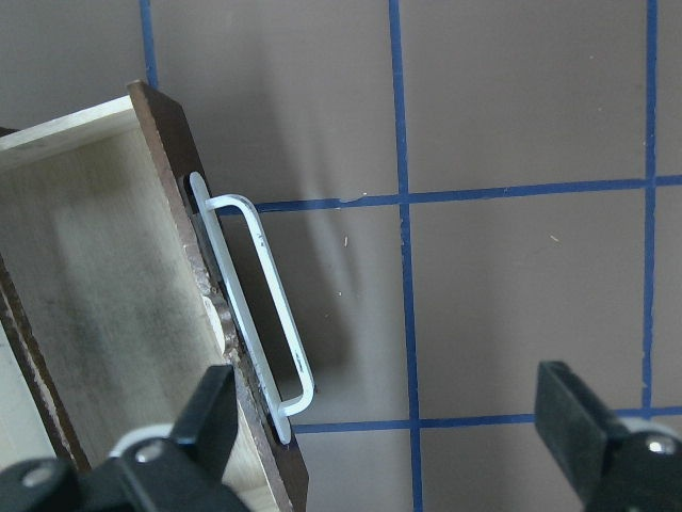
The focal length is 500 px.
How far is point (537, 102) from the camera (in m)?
0.468
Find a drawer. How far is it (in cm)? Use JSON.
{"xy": [117, 315], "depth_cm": 38.2}
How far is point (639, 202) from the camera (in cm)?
47.8
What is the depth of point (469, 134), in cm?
47.4
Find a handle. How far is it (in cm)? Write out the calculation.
Location: (280, 410)
Opposite edges: (222, 195), (297, 413)
Apparent span = sqrt((297 - 222)^2 + (413 - 195)^2) = 231 px
Real span ≈ 16.1 cm
Distance from the camera = focal length * real span / apparent span = 500 * 16.1 / 231 = 34.8 cm
